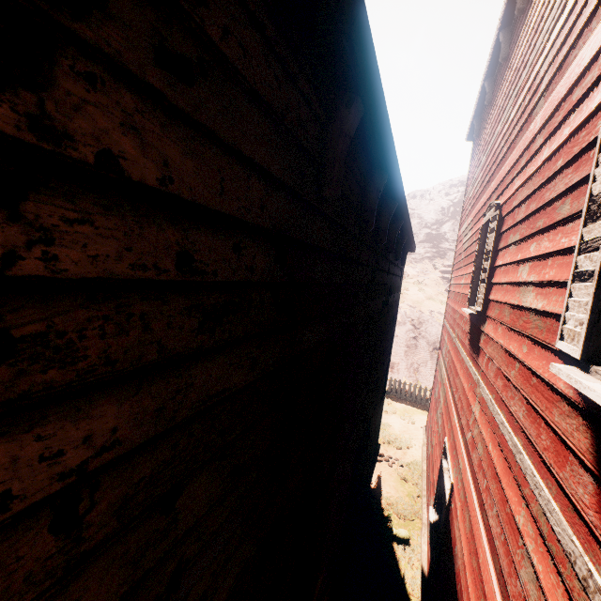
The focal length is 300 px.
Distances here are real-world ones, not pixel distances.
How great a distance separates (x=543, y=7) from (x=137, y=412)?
5723 mm

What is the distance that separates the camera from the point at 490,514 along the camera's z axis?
2.59 m

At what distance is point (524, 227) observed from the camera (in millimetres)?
2932

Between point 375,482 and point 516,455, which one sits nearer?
point 516,455

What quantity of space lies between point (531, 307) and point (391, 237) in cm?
248

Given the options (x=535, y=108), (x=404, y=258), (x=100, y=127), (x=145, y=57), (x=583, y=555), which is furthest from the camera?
(x=404, y=258)

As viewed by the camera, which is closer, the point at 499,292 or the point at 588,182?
the point at 588,182

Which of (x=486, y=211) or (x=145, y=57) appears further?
(x=486, y=211)

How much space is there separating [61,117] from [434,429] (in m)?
9.29

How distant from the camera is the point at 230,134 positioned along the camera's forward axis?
0.92 m

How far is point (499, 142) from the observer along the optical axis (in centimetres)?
504

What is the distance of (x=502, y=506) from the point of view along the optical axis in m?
2.35

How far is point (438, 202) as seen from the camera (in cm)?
4359

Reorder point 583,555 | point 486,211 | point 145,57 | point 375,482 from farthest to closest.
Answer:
point 375,482 → point 486,211 → point 583,555 → point 145,57

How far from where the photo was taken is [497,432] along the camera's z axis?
2754 millimetres

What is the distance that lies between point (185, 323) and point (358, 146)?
6.37 feet

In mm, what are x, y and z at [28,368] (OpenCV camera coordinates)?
(-475, 119, 525)

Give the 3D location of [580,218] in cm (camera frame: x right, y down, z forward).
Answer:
(173, -51, 185)

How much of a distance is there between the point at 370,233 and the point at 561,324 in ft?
6.33

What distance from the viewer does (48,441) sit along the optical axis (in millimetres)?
577

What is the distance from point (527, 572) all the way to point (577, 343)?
4.73 feet

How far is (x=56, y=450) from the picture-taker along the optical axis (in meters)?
0.59

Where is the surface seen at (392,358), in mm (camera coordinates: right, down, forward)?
(5722, 3610, 18781)
